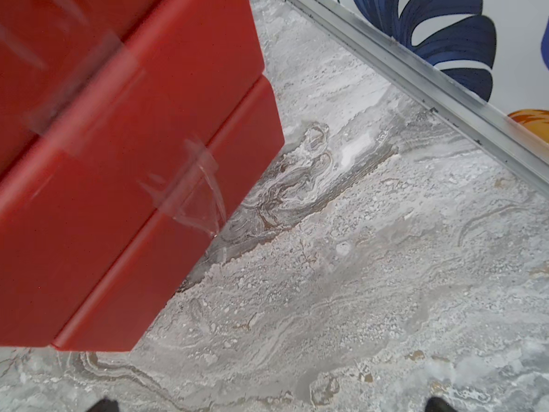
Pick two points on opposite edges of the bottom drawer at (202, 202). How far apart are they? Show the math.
True size ≈ 19.9 cm
Edges: (88, 350), (276, 107)
Apparent size = √((276 - 88)² + (350 - 107)²) = 307 px
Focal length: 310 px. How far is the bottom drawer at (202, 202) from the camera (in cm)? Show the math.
Distance from the camera = focal length · true size / apparent size = 310 · 19.9 / 307 = 20.1 cm
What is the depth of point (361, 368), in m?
0.211
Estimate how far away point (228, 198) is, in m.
0.241
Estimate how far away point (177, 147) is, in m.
0.171
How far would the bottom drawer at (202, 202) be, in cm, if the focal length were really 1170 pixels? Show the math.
Distance from the camera = focal length · true size / apparent size = 1170 · 19.9 / 307 = 75.8 cm
